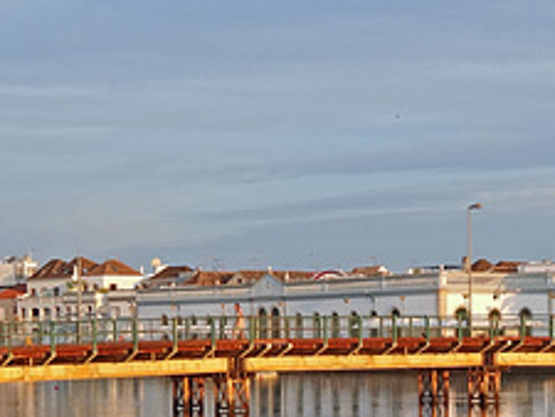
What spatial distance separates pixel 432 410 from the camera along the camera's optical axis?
79.0 metres

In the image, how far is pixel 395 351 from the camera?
7696 centimetres

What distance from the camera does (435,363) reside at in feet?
257

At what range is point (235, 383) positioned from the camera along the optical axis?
249ft

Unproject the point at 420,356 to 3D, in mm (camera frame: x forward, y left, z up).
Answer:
(77562, -5979, -6194)

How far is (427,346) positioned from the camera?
78.1m

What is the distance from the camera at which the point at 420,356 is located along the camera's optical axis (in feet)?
254

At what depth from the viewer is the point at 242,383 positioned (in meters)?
75.8

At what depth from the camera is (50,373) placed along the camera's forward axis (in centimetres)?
6746

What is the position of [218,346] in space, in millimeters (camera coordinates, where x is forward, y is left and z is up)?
(73891, 2343, -5476)

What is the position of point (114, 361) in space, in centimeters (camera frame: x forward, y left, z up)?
(7033, 610, -575)

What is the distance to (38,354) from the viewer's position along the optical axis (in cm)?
6892
